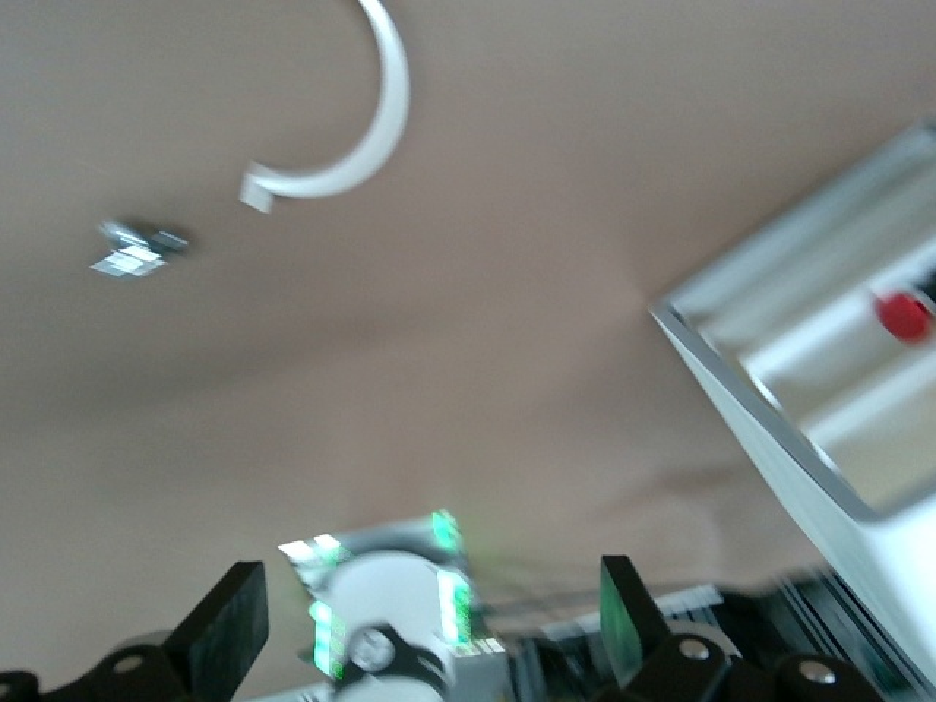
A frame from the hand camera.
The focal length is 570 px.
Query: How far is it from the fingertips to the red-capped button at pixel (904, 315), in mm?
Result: 362 mm in a straight line.
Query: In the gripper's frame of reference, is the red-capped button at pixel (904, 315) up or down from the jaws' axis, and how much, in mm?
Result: Move the gripper 72 mm up.
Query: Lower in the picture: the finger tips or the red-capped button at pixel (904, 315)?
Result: In the picture, the finger tips appear lower than the red-capped button at pixel (904, 315).
